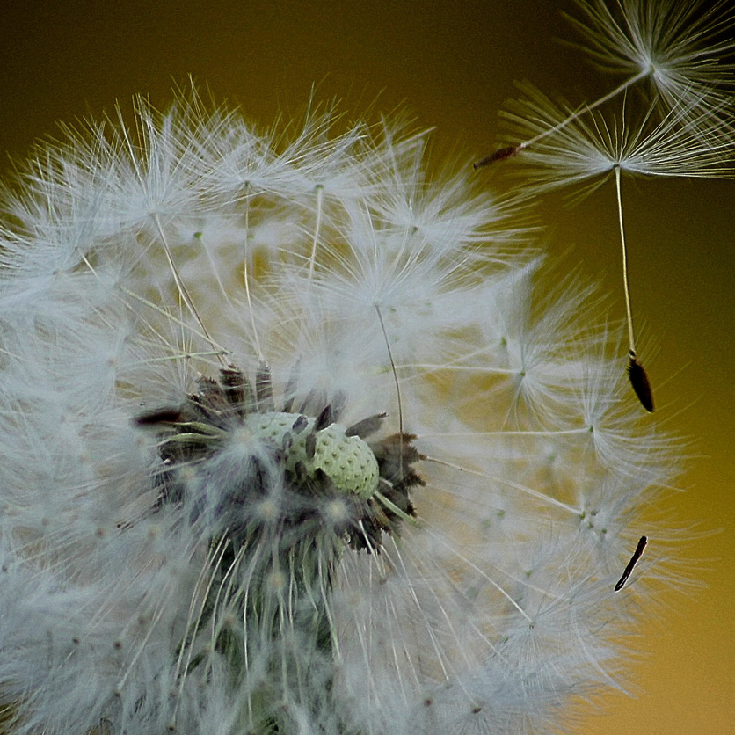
Prompt: The length of the dandelion center seen at <283, 464> is what? Use centimetres.
Response: 1.4 cm

Prompt: The green bud-like core seen at <328, 451> is how far from the camera? Use centimetres.
Response: 7.9 cm

Prompt: Measure the green bud-like core seen at <328, 451> to the white pappus seen at <260, 469>, straight line. Use centimetres.
Response: 0.4 cm

